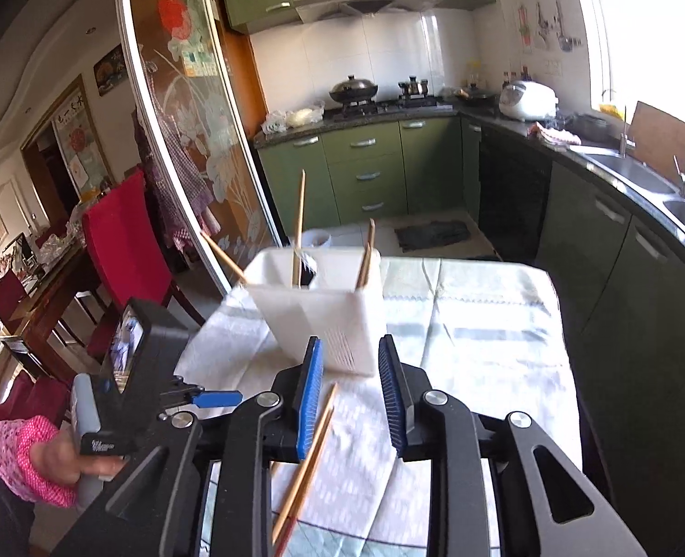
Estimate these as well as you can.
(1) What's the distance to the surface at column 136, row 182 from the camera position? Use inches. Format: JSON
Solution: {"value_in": 34.6}
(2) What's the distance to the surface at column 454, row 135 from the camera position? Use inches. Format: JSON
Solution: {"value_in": 58.1}
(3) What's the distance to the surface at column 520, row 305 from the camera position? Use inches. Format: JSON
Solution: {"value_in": 14.6}
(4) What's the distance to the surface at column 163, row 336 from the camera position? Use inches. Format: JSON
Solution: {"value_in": 5.7}
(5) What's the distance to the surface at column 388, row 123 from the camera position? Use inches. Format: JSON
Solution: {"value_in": 57.4}
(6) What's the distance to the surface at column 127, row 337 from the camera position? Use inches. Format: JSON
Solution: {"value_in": 5.6}
